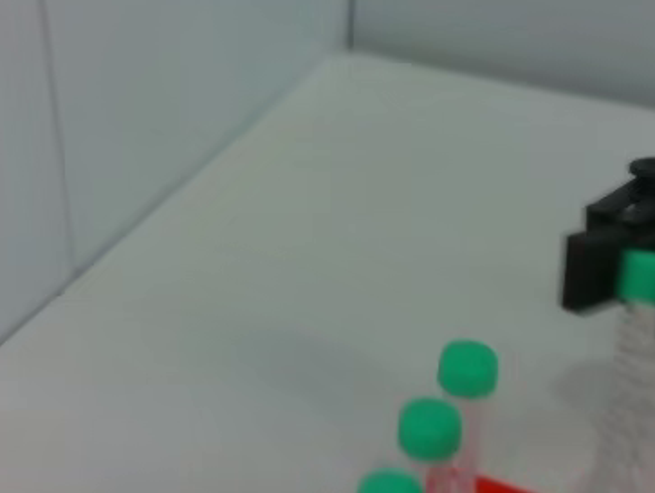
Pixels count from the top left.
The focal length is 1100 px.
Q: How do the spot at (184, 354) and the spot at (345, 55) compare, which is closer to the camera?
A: spot at (184, 354)
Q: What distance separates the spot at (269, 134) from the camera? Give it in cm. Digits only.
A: 78.1
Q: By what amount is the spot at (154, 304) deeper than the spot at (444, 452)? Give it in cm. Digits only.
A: 24.4
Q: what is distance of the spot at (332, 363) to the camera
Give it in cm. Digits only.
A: 57.2
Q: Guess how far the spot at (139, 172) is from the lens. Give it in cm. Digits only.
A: 65.1
